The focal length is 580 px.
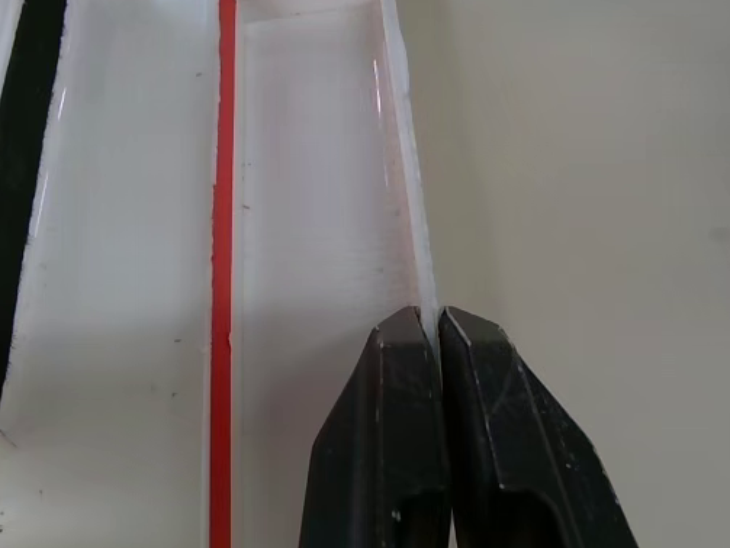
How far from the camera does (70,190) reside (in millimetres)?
128

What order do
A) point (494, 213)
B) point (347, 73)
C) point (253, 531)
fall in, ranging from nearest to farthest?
point (253, 531) → point (494, 213) → point (347, 73)

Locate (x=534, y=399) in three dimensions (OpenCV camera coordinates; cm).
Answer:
(2.1, 1.6, 6.9)

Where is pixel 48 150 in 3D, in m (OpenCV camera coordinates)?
(-0.072, -0.028, 0.132)

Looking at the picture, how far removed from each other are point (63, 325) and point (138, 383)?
2.1 centimetres

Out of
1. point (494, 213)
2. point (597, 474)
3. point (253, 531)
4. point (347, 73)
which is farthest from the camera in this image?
point (347, 73)

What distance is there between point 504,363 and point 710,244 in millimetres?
67

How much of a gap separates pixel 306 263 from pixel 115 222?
0.043m

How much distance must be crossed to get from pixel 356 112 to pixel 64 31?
0.075 meters

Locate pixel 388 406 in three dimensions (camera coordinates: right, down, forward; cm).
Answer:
(0.3, 1.6, 6.7)

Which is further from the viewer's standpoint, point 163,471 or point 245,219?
point 245,219

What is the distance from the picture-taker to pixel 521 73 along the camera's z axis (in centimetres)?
13.7

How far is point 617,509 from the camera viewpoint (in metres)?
0.060

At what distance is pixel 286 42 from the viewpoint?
0.489ft

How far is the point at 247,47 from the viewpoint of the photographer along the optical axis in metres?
0.148

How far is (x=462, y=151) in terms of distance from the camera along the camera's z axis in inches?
4.92

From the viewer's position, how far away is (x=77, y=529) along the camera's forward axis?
0.101 metres

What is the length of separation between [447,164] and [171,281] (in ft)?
0.206

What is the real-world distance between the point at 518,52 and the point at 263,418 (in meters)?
0.104

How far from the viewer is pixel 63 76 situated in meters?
0.140

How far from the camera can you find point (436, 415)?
67mm

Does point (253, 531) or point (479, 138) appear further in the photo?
point (479, 138)
